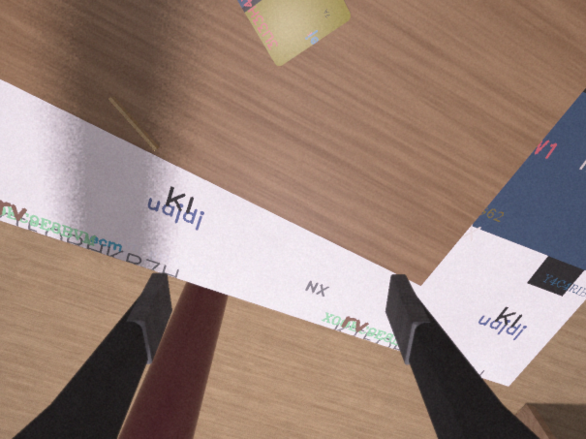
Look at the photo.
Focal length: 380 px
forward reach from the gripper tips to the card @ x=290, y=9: 16.0 centimeters.
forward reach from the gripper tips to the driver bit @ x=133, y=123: 15.8 centimeters.
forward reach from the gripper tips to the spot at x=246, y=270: 16.0 centimeters.
